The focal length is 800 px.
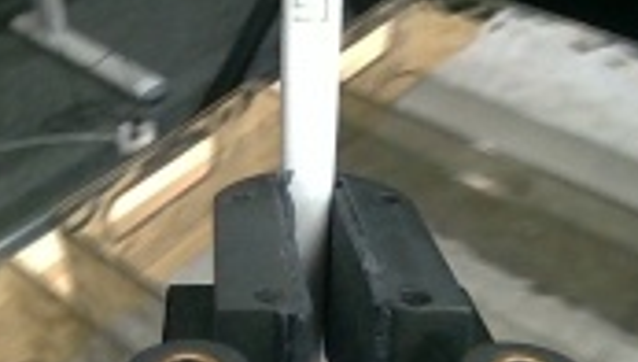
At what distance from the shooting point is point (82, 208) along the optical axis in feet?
1.249

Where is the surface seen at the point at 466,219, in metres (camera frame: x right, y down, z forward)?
(0.075, 0.020, 0.426)

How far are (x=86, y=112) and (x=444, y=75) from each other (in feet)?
4.015

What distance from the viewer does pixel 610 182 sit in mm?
527

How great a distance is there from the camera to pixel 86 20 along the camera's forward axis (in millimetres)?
1997

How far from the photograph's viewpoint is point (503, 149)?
54.8 centimetres

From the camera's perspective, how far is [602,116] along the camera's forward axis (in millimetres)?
548

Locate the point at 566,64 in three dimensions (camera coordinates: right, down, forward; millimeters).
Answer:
(163, -77, 556)

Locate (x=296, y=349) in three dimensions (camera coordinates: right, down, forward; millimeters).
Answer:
(-2, 16, 78)

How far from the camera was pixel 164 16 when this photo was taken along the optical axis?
2027 mm

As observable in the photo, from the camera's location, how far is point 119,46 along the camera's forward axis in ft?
6.278

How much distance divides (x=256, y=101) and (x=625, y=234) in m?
0.208

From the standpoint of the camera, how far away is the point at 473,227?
426 mm

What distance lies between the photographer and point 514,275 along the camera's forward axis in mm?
431
